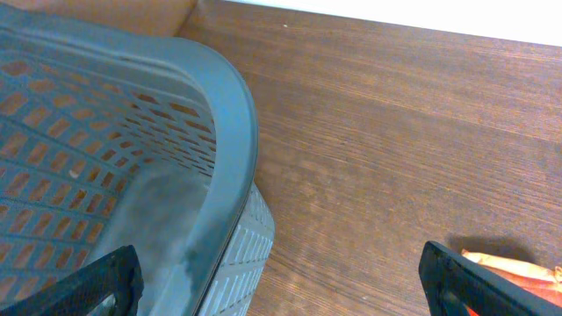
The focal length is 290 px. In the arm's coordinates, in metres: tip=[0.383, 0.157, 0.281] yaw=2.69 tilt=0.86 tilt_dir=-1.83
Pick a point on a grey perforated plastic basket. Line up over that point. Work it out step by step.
Grey perforated plastic basket: pixel (86, 157)
Spot straight below the gripper: (329, 269)
Error right in the image ≈ -0.273 m
Error up in the image ≈ 0.121 m
Image right, in the arm's axes = (cos(yaw), sin(yaw)) = (cos(2.69), sin(2.69)) = (-0.900, 0.436)
Image up, in the arm's axes = (-sin(yaw), cos(yaw)) = (-0.436, -0.900)
Move = error right × image right + error up × image up = -0.273 × (-0.900, 0.436) + 0.121 × (-0.436, -0.900) = (0.193, -0.228) m
New position = tip + move = (0.383, 0.157) + (0.193, -0.228) = (0.576, -0.071) m
Distance to move = √(0.193² + (-0.228)²) = 0.299 m
Lined up before moving (within 0.02 m)? 0.299 ≥ 0.02, so no
